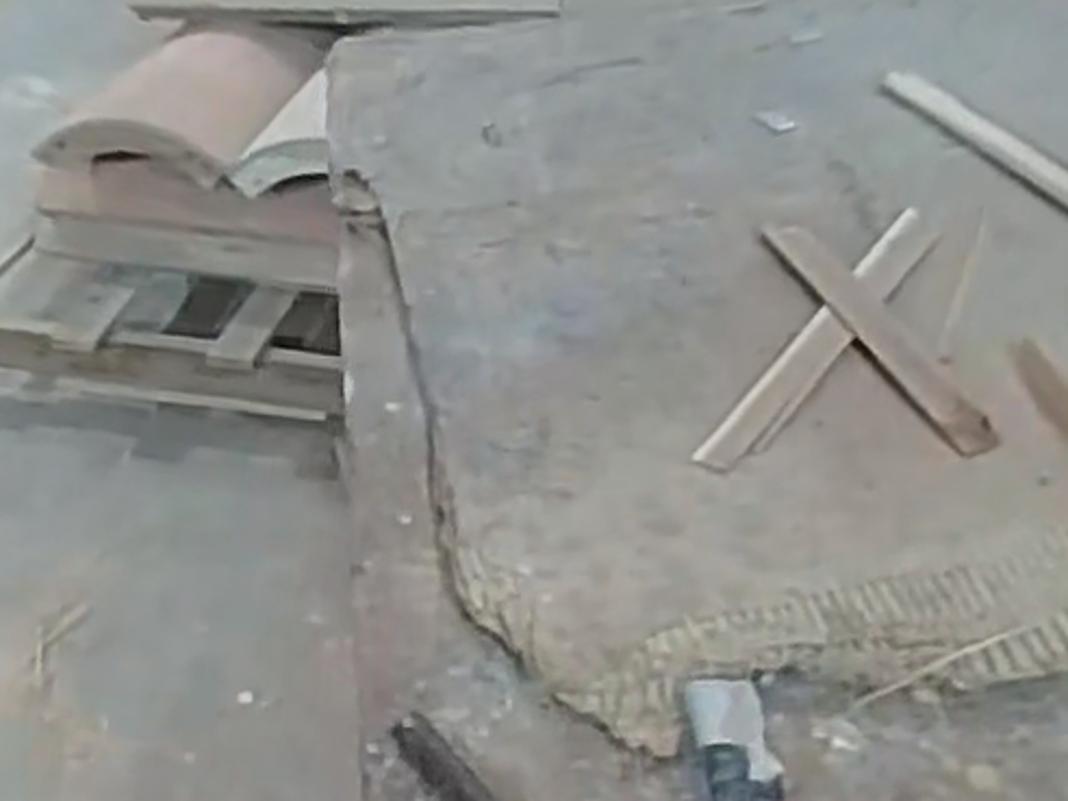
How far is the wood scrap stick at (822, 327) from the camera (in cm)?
65.0
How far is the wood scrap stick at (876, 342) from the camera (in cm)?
64.0
